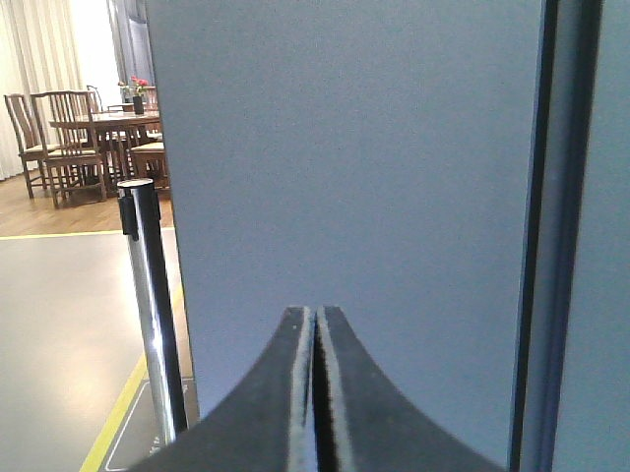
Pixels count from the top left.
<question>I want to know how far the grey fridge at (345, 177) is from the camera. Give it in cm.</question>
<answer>51.7 cm</answer>
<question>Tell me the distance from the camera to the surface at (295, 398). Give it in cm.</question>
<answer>7.7 cm</answer>
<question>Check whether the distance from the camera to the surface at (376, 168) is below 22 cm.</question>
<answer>No</answer>
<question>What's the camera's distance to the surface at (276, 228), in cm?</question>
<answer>53.6 cm</answer>
